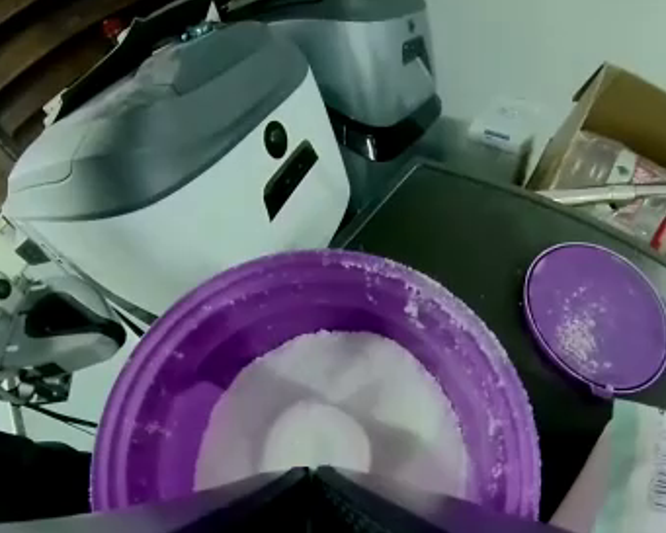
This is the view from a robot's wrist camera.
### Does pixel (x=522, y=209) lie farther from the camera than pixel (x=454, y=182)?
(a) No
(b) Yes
a

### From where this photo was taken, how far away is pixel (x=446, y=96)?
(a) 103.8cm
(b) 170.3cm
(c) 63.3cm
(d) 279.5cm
a

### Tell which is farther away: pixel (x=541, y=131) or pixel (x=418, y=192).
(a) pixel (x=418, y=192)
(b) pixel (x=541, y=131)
b

